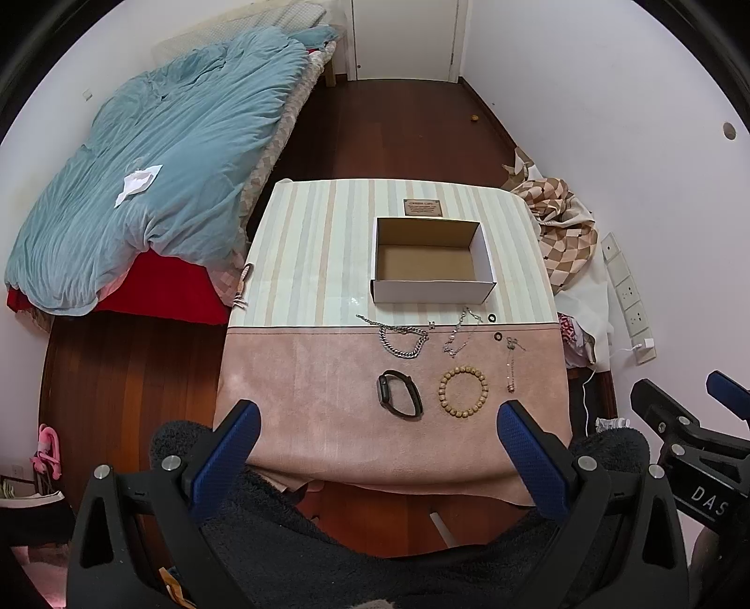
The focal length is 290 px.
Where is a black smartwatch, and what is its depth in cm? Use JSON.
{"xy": [384, 392], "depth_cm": 39.7}
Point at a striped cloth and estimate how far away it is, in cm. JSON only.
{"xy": [311, 250], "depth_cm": 50.3}
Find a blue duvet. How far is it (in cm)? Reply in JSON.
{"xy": [201, 117], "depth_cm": 55.6}
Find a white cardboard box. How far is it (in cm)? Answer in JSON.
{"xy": [431, 261], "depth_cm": 48.8}
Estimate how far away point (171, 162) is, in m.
0.414
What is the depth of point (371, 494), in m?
0.707
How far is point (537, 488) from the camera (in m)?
0.072
